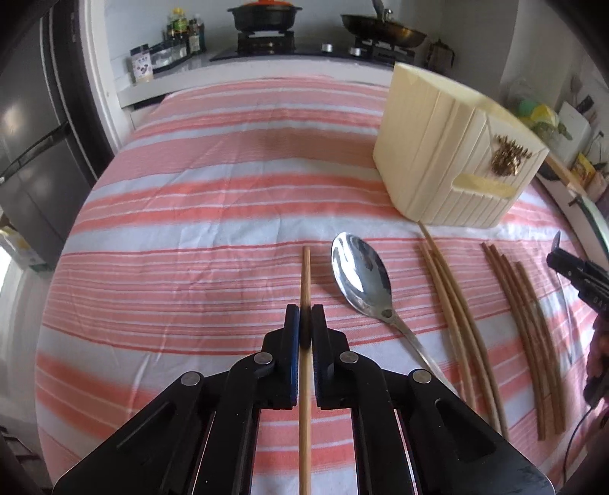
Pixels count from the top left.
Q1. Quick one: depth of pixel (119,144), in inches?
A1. around 17.0 inches

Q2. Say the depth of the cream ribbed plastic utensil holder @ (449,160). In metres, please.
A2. around 0.143 metres

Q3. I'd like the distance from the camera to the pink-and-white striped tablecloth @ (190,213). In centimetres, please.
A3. around 19.0 centimetres

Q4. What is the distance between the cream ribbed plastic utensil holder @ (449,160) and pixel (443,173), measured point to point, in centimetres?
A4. around 1.3 centimetres

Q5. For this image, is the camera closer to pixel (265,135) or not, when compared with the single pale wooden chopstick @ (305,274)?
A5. no

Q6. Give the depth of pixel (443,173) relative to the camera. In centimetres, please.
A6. around 15.4 centimetres

